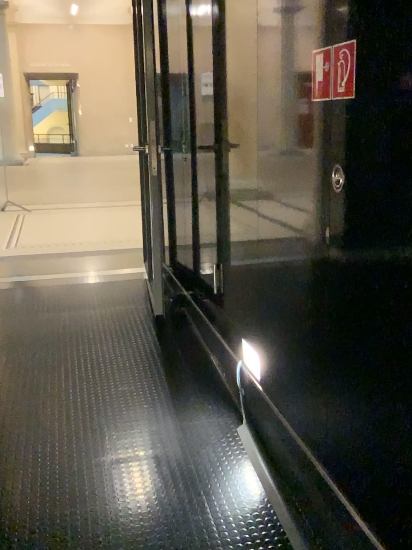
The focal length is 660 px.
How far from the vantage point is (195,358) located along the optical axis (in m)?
3.79

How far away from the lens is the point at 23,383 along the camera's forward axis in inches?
135

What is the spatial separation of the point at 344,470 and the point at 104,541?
0.85 meters

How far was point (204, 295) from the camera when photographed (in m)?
4.24

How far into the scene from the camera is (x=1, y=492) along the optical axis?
2546 mm

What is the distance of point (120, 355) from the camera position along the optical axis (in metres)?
3.81

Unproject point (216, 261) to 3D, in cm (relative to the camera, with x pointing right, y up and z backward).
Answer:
(7, 8, -421)

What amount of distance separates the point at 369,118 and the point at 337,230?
0.37 metres

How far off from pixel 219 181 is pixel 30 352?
1514 mm

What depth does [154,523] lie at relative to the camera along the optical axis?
2.36 meters

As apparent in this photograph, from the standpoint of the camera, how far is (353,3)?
1.68 metres

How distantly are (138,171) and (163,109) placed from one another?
46 cm

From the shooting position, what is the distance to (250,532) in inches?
90.7

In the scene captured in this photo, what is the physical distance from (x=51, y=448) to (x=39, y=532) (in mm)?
530

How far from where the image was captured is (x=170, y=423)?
303 centimetres

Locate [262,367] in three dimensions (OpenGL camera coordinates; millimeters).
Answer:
(250, -404, -2901)

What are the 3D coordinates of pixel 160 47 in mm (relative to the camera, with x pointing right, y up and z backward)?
(-306, 1532, -4413)
